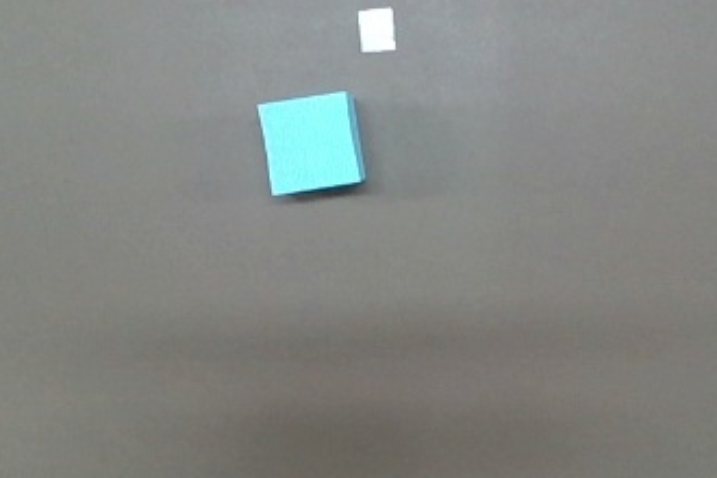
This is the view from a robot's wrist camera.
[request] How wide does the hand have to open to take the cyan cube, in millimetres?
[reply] approx. 62 millimetres
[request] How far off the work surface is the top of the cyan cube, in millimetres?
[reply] approx. 59 millimetres
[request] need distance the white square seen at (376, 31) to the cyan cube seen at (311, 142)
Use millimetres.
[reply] approx. 108 millimetres
